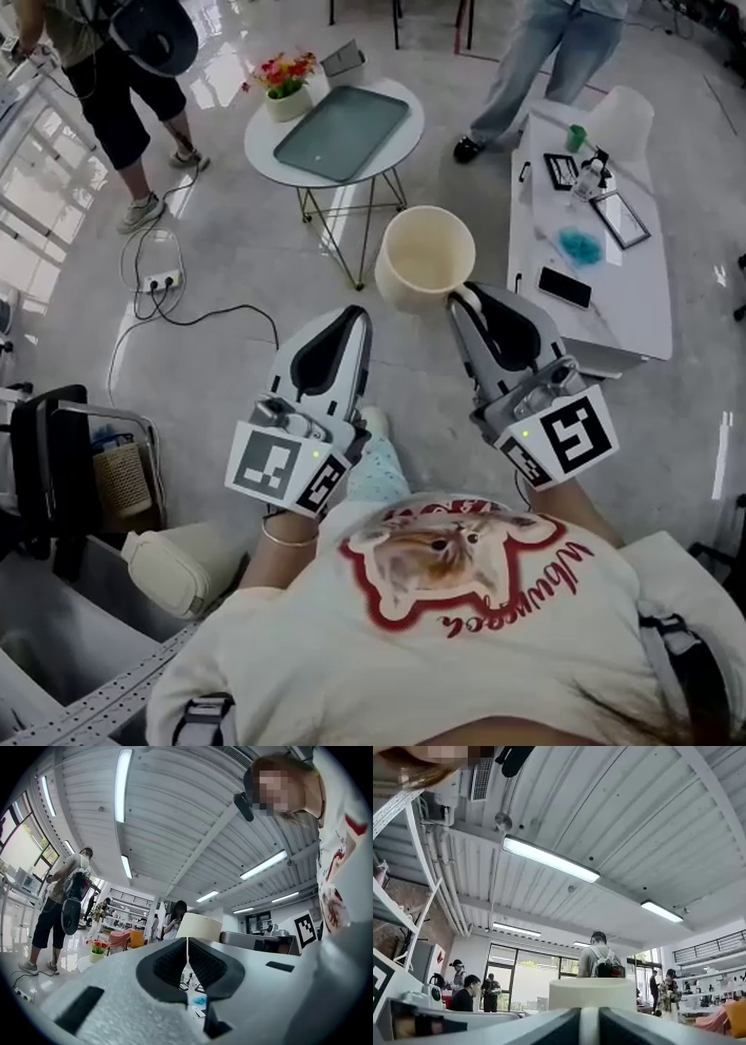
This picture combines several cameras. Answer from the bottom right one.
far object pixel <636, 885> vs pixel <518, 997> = Pixel <518, 997>
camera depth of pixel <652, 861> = 2.16 m
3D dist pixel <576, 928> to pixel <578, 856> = 2.43 m
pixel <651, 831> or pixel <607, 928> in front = Pixel <651, 831>
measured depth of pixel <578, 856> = 2.34 m
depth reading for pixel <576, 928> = 4.26 m
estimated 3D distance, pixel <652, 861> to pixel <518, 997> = 5.48 m
